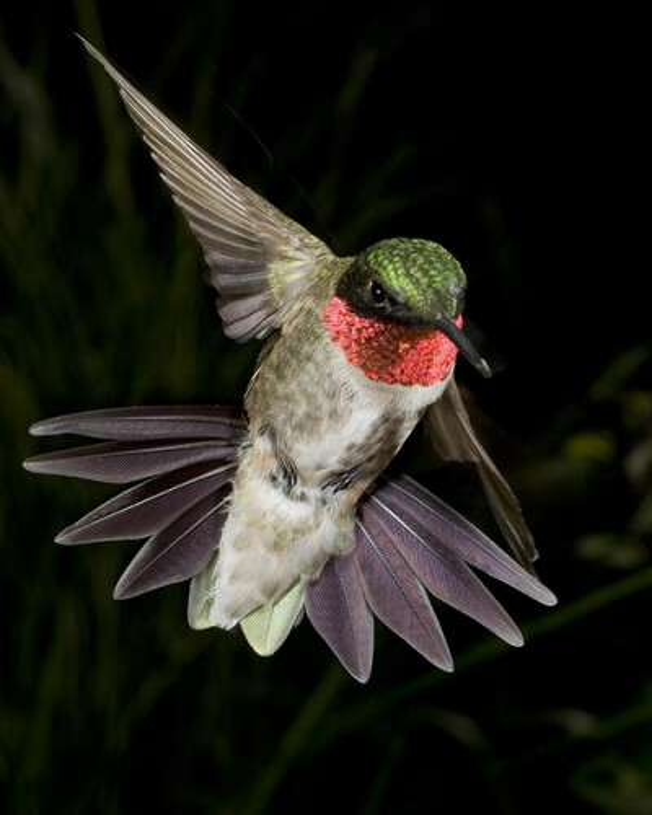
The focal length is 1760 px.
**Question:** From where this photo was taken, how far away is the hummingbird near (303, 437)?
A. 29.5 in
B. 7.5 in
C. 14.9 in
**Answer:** B. 7.5 in

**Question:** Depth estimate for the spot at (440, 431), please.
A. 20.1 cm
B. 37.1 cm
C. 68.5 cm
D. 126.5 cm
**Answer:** A. 20.1 cm

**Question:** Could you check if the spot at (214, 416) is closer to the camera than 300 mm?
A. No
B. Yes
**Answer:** B. Yes

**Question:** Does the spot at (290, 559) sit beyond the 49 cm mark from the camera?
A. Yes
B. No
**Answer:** B. No

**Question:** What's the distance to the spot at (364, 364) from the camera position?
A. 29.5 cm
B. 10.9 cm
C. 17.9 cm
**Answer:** C. 17.9 cm

